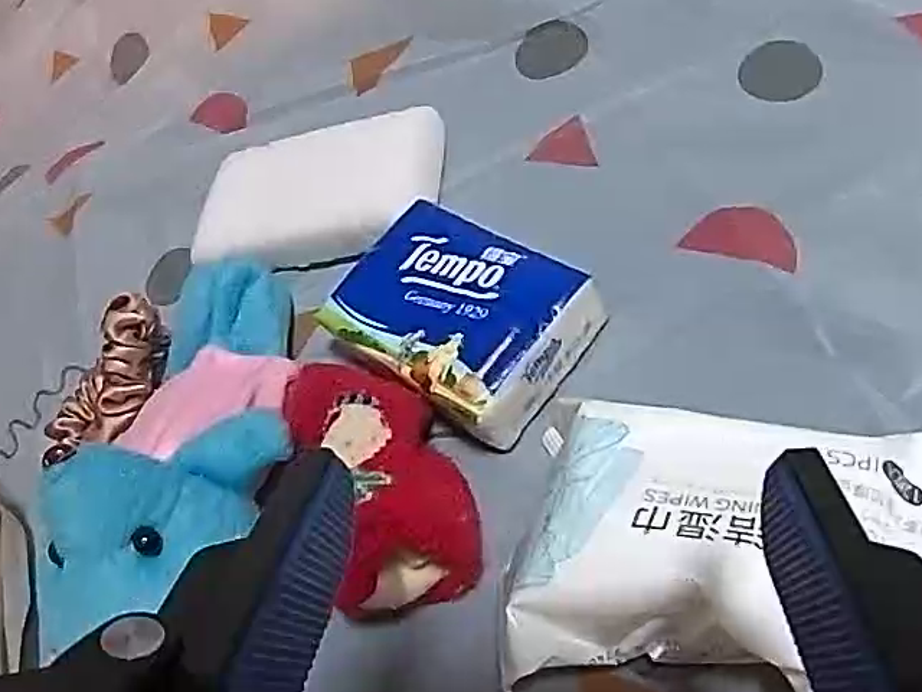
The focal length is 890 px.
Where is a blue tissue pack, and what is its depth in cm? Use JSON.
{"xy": [468, 317], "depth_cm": 25.4}
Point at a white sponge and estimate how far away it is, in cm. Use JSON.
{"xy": [324, 180], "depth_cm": 32.7}
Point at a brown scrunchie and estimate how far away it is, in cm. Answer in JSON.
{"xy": [115, 361], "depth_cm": 27.5}
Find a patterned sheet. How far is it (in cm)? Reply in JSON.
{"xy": [865, 87], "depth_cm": 30.3}
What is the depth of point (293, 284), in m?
0.323
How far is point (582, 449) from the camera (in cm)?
21.3
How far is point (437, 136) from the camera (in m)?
0.332
